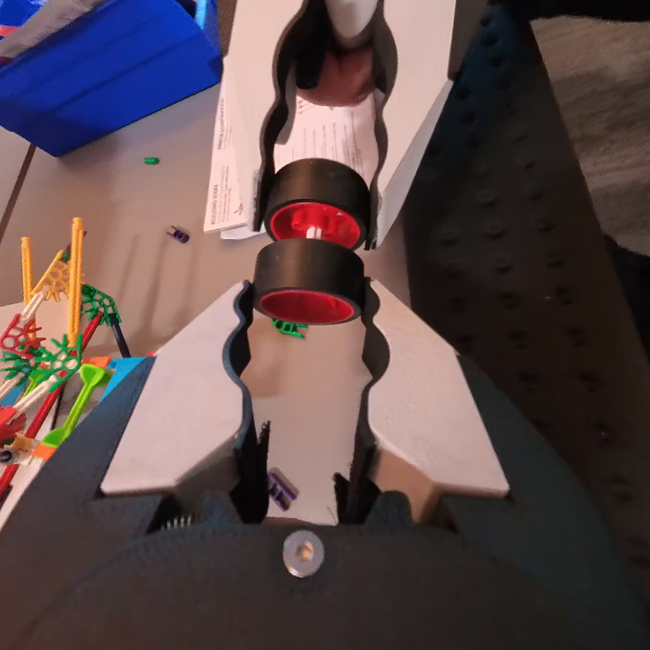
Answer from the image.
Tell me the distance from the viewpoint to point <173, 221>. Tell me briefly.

31.7 cm.

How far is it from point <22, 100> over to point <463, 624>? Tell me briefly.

Approximately 54.9 cm.

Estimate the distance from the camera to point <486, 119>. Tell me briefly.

Depth: 21.9 cm.

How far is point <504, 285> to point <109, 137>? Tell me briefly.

roughly 47.9 cm

